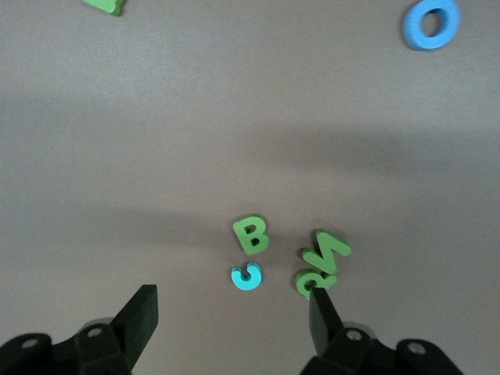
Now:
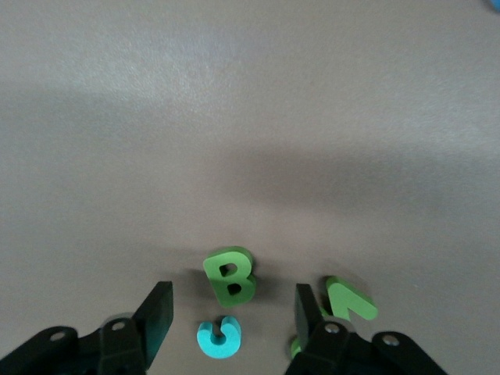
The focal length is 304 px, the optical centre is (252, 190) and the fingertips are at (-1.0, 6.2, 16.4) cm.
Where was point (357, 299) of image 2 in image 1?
[337, 242]
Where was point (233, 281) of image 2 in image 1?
[254, 237]
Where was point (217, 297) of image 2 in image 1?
[243, 247]
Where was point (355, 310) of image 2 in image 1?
[335, 250]
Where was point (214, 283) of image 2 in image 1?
[241, 238]
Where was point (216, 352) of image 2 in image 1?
[245, 286]
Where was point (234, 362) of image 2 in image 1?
[258, 292]
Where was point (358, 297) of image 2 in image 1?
[337, 241]
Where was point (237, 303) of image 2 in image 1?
[257, 251]
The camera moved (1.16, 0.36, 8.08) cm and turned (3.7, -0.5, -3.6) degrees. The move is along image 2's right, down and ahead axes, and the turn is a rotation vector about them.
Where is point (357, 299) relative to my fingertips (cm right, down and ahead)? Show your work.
Match in image 1: (337, 242)
Lens distortion: small
With the camera's turn undone = (337, 242) rotated by (-3.7, 0.5, 3.6) degrees = (337, 268)
Shift in y = 268 - 299 = -31 px
Pixels from centre = 268 - 190 = 78 px
Depth = (focal length · move down - pixels from centre · move ahead) / shift = (304 · 0.36 - 78 · 8.08) / (-31) = (109.44 - 630.24) / (-31) = -520.8 / (-31) = 16.8 cm
Right of the camera = (x - centre x) · depth / focal length = (357 - 252) · 16.8 / 304 = 5.8 cm
Down from the camera = (y - centre y) · depth / focal length = (299 - 190) · 16.8 / 304 = 6.0 cm
Offset = (right, down, depth) - fingertips = (5.8, 6.0, 16.8) - (-1.0, 6.2, 16.4) = (6.8, -0.2, 0.4) cm
Is that point where the fingertips would close? no
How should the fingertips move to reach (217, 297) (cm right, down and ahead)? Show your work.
Match in image 1: (243, 247)
Lens distortion: small
With the camera's turn undone = (243, 247) rotated by (-3.7, 0.5, 3.6) degrees = (241, 267)
Shift in y = 267 - 297 = -30 px
Pixels from centre = 267 - 190 = 77 px
Depth = (focal length · move down - pixels from centre · move ahead) / shift = (304 · 0.36 - 77 · 8.08) / (-30) = (109.44 - 622.16) / (-30) = -512.72 / (-30) = 17.1 cm
Right of the camera = (x - centre x) · depth / focal length = (217 - 252) · 17.1 / 304 = -2.0 cm
Down from the camera = (y - centre y) · depth / focal length = (297 - 190) · 17.1 / 304 = 6.0 cm
Offset = (right, down, depth) - fingertips = (-2.0, 6.0, 17.1) - (-1.0, 6.2, 16.4) = (-1.0, -0.2, 0.7) cm
Is that point where the fingertips would close? maybe
